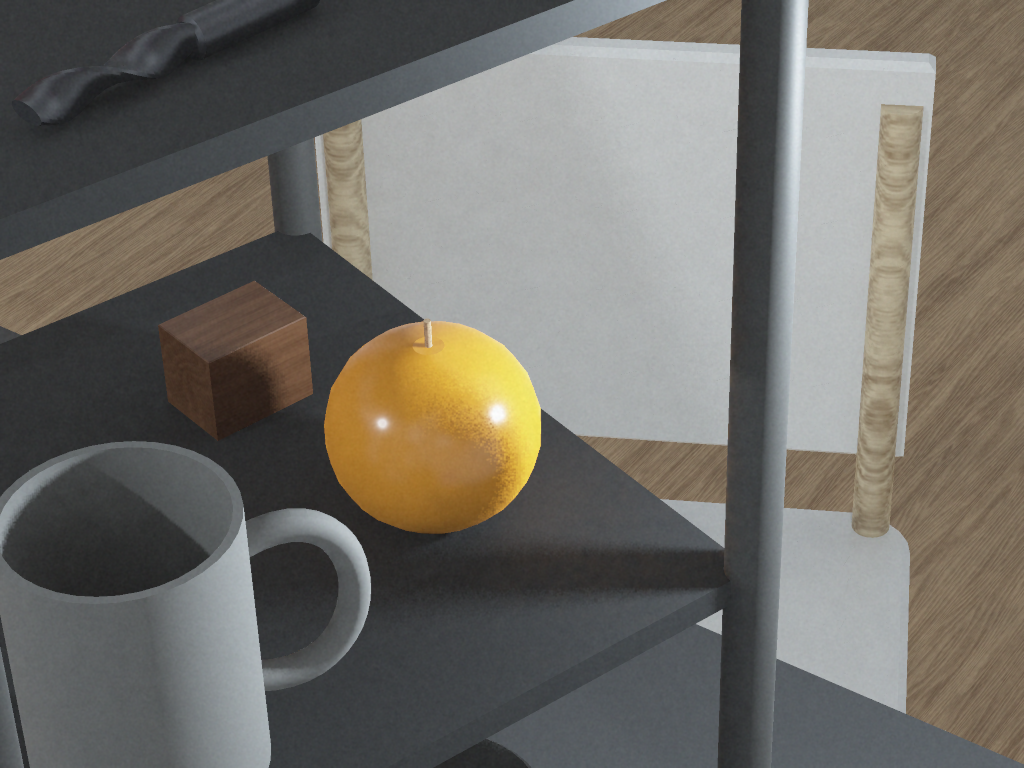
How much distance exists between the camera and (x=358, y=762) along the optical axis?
77.3 cm

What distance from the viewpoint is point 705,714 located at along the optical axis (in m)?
1.142

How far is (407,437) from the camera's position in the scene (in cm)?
81.8

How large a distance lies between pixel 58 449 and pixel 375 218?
874mm

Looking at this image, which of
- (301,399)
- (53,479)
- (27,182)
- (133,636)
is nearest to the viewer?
(27,182)

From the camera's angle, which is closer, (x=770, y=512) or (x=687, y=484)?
(x=770, y=512)

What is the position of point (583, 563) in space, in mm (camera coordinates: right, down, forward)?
(24, 61, 847)

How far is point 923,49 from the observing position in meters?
3.398

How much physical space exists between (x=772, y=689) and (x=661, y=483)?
1783mm

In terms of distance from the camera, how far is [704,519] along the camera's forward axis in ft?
6.155

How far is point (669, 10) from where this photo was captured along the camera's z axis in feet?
11.507

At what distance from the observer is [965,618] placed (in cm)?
246.5

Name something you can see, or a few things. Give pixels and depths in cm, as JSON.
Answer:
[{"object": "block", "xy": [236, 359], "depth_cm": 89.4}]

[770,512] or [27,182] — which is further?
[770,512]

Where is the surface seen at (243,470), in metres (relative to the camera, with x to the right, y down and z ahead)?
(-0.096, 0.031, 0.893)

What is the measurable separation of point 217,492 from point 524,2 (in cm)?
17.7

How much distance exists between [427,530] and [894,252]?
0.921m

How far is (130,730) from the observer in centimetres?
71.8
